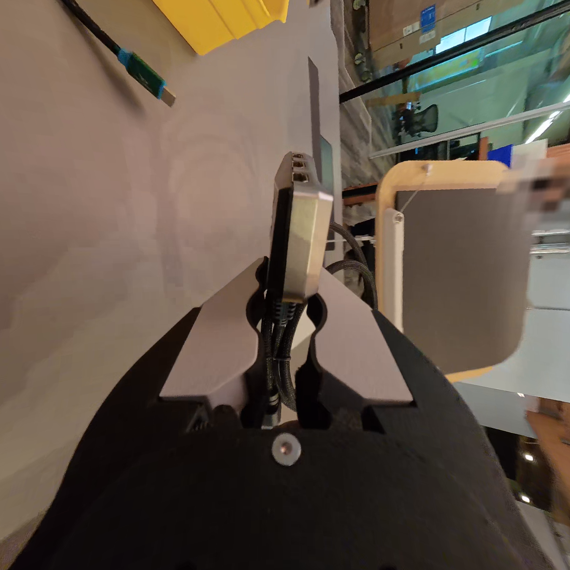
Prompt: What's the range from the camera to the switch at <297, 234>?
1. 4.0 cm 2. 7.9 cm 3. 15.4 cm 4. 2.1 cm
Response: 2

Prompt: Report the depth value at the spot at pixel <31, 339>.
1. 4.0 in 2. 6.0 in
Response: 2

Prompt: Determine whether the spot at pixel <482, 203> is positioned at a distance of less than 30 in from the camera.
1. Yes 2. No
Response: 1

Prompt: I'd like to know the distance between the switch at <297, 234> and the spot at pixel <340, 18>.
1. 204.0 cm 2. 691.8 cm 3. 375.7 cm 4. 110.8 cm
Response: 3

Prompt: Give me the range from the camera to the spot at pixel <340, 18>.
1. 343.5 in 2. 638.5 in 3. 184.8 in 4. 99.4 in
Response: 4

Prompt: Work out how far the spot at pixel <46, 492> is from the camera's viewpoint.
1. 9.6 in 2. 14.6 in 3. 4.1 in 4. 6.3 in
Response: 4

